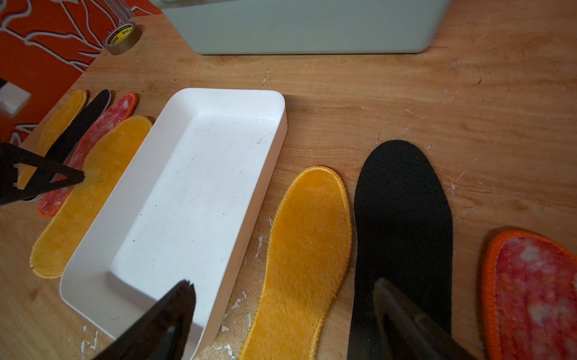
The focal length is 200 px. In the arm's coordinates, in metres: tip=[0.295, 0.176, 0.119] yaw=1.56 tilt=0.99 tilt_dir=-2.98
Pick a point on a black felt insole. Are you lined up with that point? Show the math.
Black felt insole: pixel (402, 202)
Spot straight below the gripper: (313, 292)
Error right in the image: about 0.091 m
Error up in the image: about 0.071 m
Image right, in the arm's axes = (cos(yaw), sin(yaw)) = (cos(1.56), sin(1.56)) = (0.011, 1.000)
Image up, in the arm's axes = (-sin(yaw), cos(yaw)) = (-1.000, 0.011)
Move = error right * image right + error up * image up = 0.091 * (0.011, 1.000) + 0.071 * (-1.000, 0.011) = (-0.070, 0.092) m
Goal = tip + move = (0.295, 0.176) + (-0.070, 0.092) = (0.225, 0.268) m
Length of the move = sqrt((-0.070)^2 + 0.092^2) = 0.116 m
Lined up (within 0.02 m)? 0.116 >= 0.02, so no
